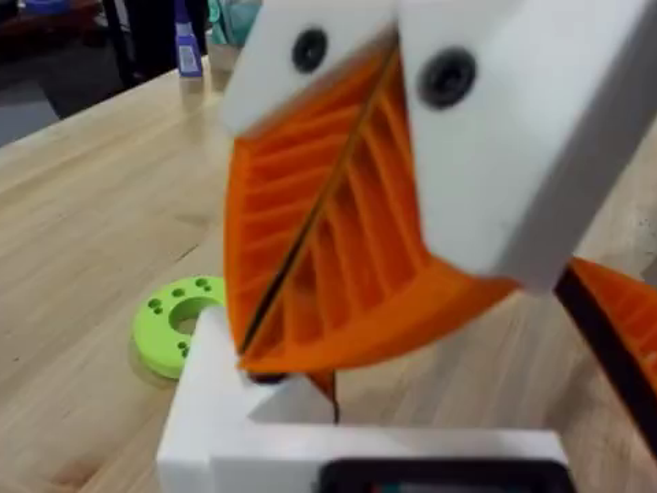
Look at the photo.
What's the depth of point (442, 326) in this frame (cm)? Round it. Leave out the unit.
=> 11
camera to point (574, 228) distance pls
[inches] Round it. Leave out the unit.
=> 4
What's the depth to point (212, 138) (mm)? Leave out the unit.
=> 617
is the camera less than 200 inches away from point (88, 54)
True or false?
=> true
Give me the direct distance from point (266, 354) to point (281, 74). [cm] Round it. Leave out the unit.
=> 8
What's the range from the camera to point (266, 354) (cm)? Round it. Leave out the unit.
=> 13
